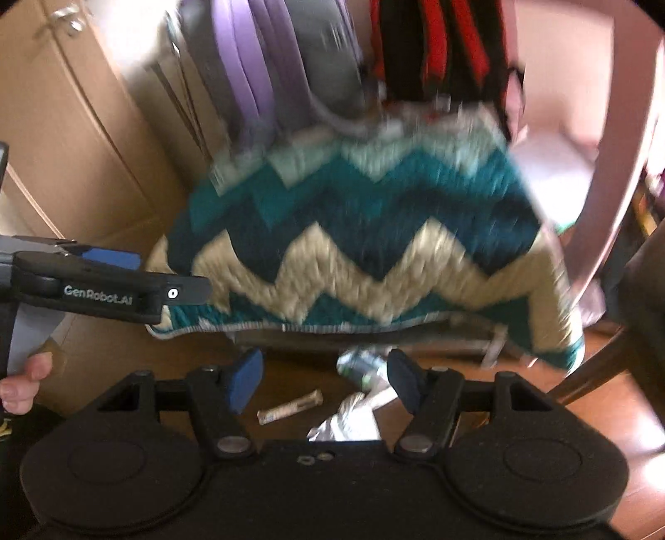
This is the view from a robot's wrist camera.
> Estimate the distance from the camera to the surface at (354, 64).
approximately 46.6 centimetres
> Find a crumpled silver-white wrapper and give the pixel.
(349, 420)
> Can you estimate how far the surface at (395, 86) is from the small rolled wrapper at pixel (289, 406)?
approximately 69.2 centimetres
